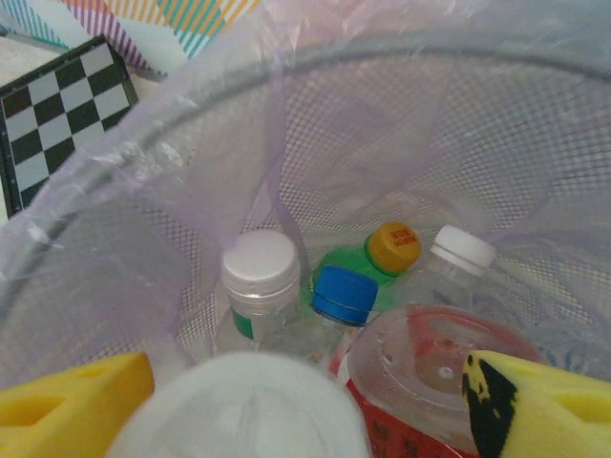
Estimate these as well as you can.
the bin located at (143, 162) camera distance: 12.5 cm
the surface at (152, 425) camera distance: 6.7 cm
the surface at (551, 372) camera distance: 7.6 cm
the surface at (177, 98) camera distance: 12.1 cm
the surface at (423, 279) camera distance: 21.8 cm
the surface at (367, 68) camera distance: 12.5 cm
